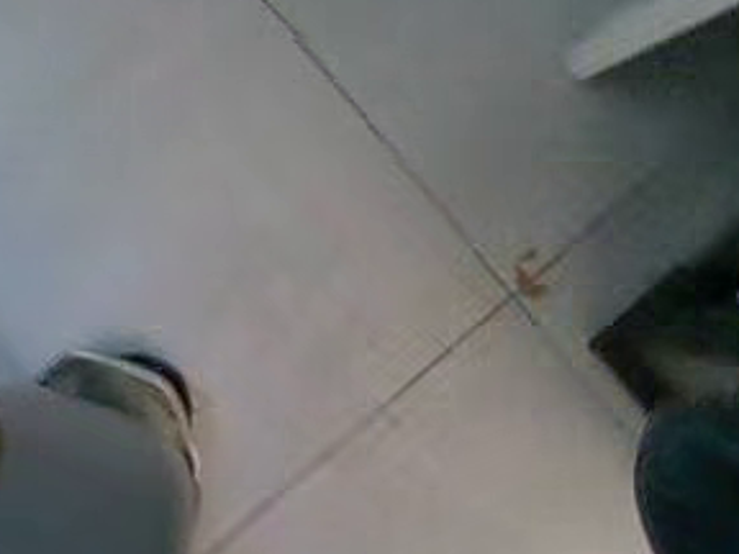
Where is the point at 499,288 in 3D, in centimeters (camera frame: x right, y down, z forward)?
(7.7, 0.8, 65.7)

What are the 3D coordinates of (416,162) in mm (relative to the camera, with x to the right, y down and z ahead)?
(26, -67, 637)

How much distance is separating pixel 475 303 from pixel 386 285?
2.26 inches

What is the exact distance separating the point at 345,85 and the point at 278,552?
0.936 ft

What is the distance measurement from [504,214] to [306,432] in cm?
17.7

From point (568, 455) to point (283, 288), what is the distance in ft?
0.695

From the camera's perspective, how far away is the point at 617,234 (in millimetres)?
670

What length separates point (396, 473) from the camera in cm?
65.3

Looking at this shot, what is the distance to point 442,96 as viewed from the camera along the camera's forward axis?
635mm

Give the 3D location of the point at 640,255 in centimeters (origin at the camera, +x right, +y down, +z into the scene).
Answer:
(16.3, -1.2, 67.5)

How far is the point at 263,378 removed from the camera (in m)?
0.629

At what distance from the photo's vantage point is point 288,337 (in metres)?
0.630

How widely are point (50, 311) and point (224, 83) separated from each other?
167 mm

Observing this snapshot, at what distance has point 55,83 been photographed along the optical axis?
0.582 metres

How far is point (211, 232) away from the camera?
2.009ft

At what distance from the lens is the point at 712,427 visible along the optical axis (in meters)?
0.096

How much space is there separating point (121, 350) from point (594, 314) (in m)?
0.291

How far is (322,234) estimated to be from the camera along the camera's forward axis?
2.061ft
